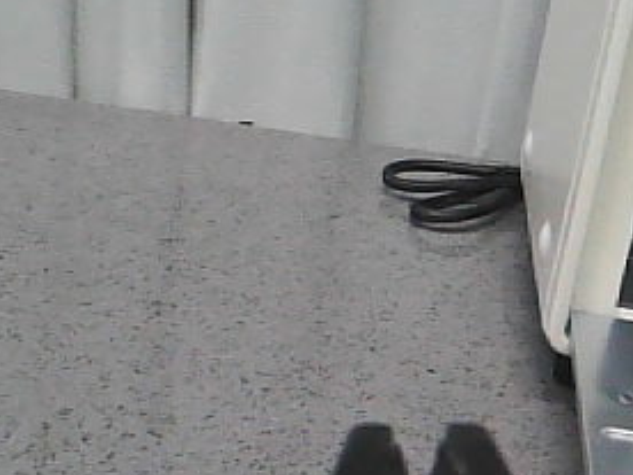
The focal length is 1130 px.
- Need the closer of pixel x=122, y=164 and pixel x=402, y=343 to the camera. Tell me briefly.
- Of pixel x=122, y=164 and pixel x=402, y=343, the shallower in depth is pixel x=402, y=343.
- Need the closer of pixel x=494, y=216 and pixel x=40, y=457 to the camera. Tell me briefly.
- Of pixel x=494, y=216 and pixel x=40, y=457, the shallower in depth is pixel x=40, y=457.
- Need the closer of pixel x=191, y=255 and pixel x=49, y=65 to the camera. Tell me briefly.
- Of pixel x=191, y=255 and pixel x=49, y=65, the shallower in depth is pixel x=191, y=255.
